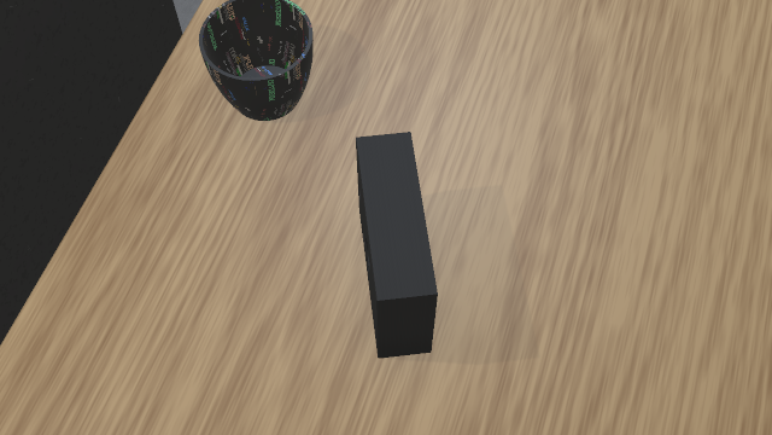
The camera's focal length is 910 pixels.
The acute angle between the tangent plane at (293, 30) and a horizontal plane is 81 degrees.
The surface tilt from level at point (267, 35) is 77 degrees.
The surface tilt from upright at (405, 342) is 0 degrees.
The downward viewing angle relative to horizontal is 60 degrees.
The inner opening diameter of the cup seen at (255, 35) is 8.3 centimetres.
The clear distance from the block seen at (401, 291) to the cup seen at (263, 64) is 9.5 centimetres.
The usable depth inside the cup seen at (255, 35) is 6.9 centimetres.
